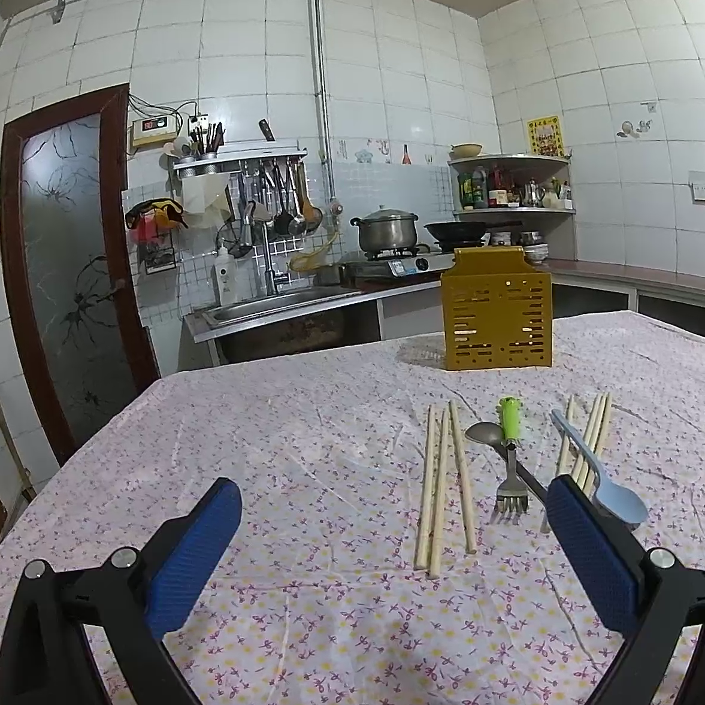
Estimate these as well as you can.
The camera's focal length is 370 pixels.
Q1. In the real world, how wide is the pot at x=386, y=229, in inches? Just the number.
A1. 9.3

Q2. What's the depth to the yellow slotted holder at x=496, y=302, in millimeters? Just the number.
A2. 472

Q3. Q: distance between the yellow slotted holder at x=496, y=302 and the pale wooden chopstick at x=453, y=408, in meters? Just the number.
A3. 0.169

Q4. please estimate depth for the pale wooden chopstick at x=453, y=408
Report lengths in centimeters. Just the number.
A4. 39.7

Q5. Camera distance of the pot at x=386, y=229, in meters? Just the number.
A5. 1.410

